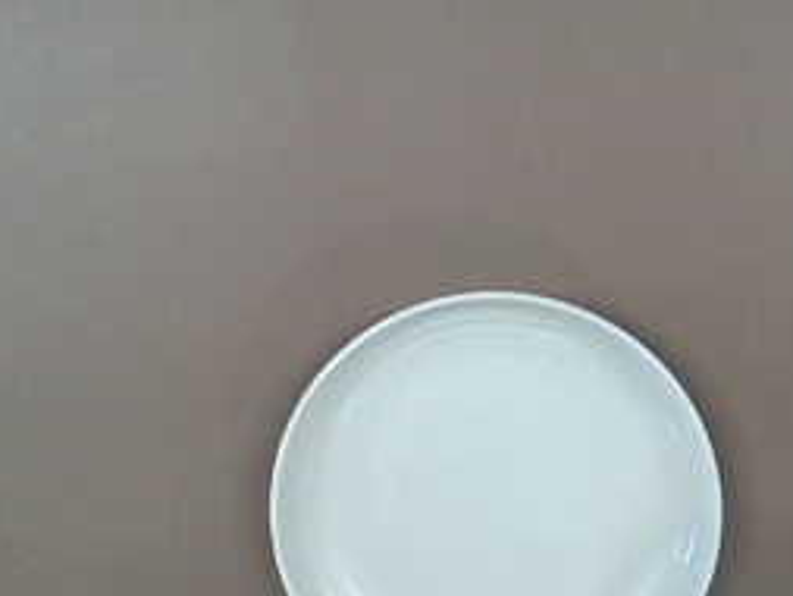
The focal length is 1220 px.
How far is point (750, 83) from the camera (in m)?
0.524
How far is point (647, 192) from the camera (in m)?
0.532
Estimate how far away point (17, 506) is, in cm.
56.3
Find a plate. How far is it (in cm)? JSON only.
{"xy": [499, 512], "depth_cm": 55.1}
